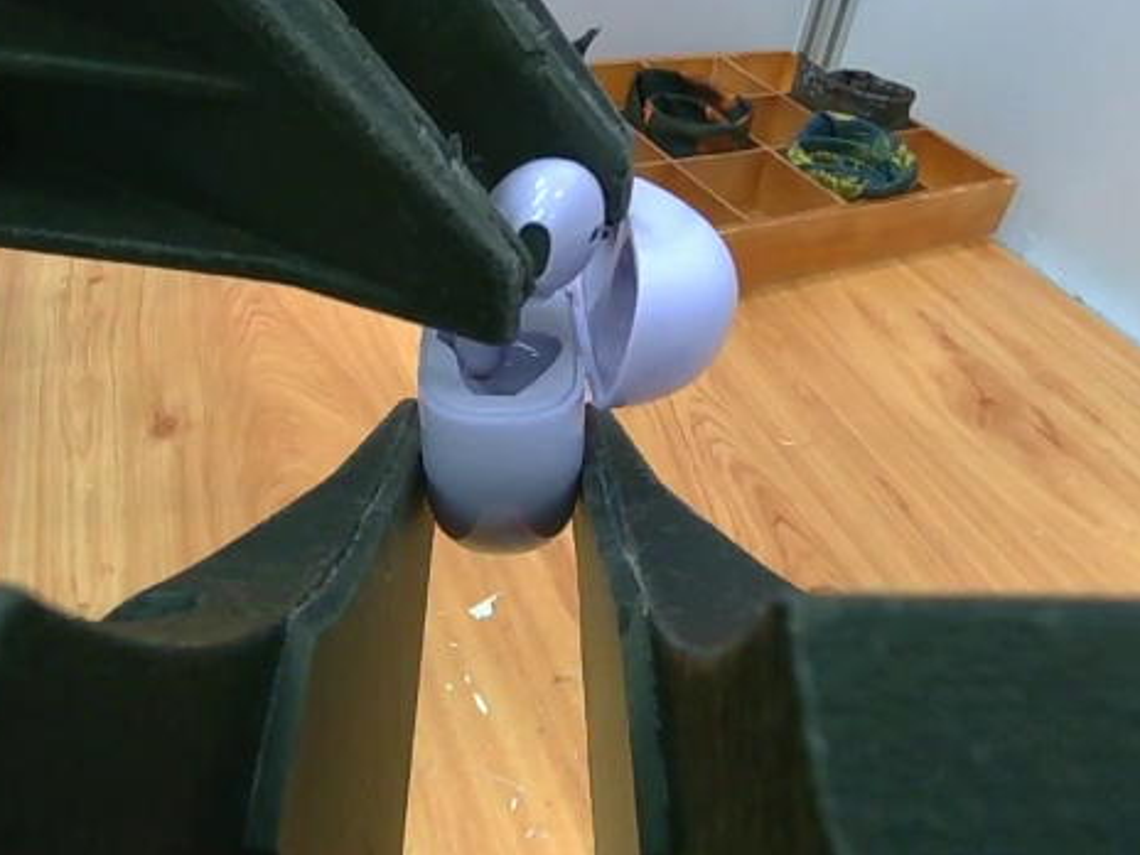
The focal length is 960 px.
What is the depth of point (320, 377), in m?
0.482
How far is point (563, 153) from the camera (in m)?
0.110
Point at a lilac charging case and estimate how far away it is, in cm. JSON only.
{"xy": [640, 325], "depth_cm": 10.5}
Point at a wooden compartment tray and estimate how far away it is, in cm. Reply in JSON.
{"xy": [787, 227], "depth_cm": 59.3}
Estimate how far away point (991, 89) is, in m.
0.743
